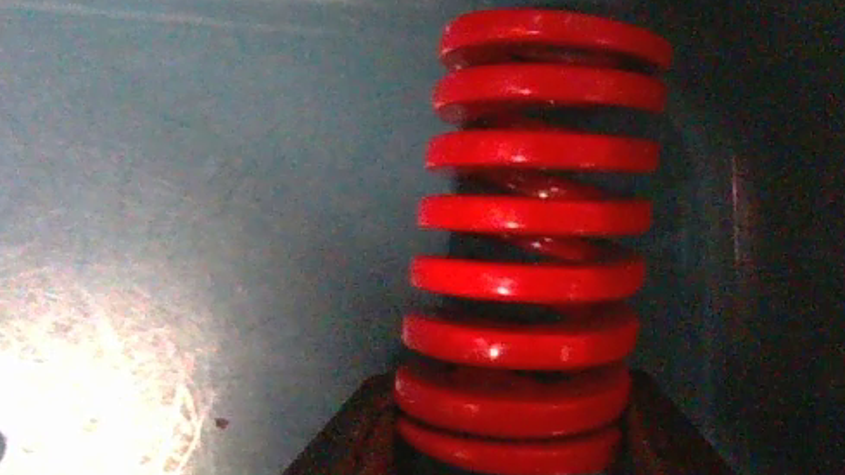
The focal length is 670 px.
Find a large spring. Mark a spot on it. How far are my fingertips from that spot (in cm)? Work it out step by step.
Where the fingertips would meet: at (512, 404), depth ≈ 9.6 cm
Large spring: at (517, 391), depth ≈ 7.8 cm
Ahead = object depth - fingertip depth = 7.8 - 9.6 = -1.8 cm
Right of the fingertips ≈ 0.0 cm
Down from the fingertips ≈ -0.8 cm
Total distance = √(ahead² + right² + down²) = √((-1.8)² + 0.0² + (-0.8)²) = 2.0 cm
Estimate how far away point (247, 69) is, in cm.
9.2
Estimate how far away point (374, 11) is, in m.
0.095
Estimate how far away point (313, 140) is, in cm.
9.4
